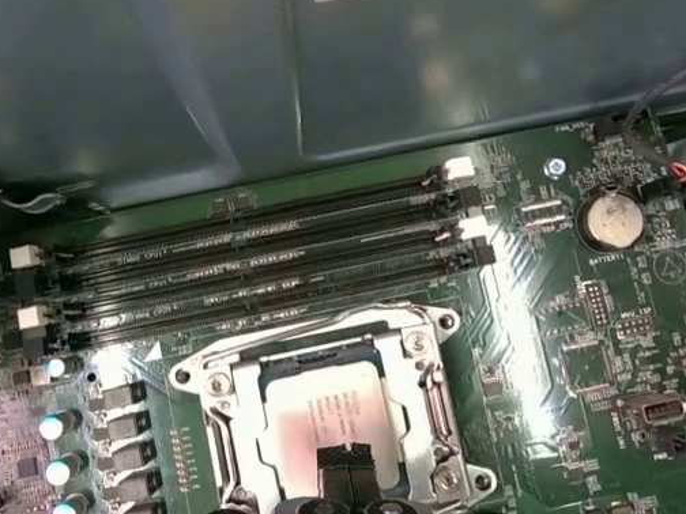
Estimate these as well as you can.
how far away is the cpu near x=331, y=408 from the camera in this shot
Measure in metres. approx. 0.179 metres
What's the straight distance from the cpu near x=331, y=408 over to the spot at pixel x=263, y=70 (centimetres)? approx. 11.1 centimetres
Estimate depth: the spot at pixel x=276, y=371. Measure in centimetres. approx. 18.2 centimetres
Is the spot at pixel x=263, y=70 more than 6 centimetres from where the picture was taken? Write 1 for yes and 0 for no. 1
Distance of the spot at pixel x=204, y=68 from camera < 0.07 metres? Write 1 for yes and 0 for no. 0
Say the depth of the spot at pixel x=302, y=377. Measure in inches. approx. 7.1 inches
